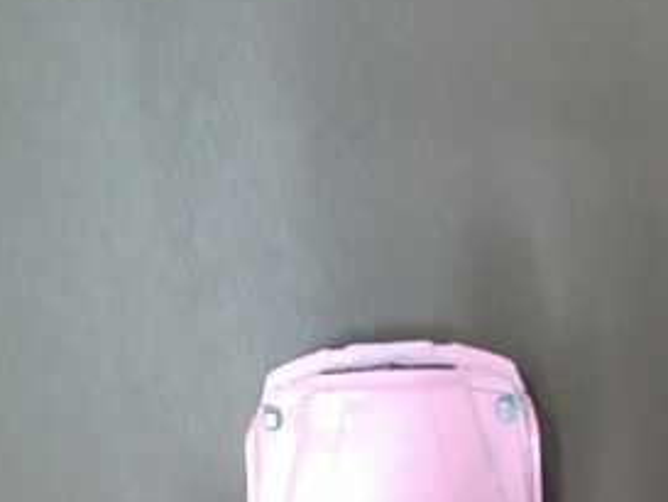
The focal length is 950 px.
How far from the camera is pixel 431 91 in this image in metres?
0.18

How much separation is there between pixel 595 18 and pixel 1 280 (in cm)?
12.2

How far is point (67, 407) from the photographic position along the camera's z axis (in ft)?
0.61

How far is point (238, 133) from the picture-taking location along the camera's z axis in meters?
0.18

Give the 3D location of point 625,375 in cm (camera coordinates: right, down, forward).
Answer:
(5.5, 2.4, 17.4)

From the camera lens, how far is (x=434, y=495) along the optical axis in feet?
0.50

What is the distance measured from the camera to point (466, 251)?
0.587 ft

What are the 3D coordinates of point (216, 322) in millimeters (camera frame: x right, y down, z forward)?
(-22, 14, 183)

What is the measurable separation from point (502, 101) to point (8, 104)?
93mm

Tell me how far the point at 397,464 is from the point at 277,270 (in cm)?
4.7

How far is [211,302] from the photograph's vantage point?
184 millimetres

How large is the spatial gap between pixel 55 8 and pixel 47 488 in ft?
0.30

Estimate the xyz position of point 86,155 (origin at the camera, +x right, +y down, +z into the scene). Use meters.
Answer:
(-0.045, -0.017, 0.188)

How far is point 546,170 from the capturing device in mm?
178

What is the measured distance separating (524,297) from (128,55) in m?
0.09

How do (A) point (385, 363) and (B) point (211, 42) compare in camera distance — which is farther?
(B) point (211, 42)

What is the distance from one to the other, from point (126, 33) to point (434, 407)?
0.09 meters

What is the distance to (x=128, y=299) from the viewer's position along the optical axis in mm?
186

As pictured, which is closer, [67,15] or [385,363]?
[385,363]

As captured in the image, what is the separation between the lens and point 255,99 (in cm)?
18.5
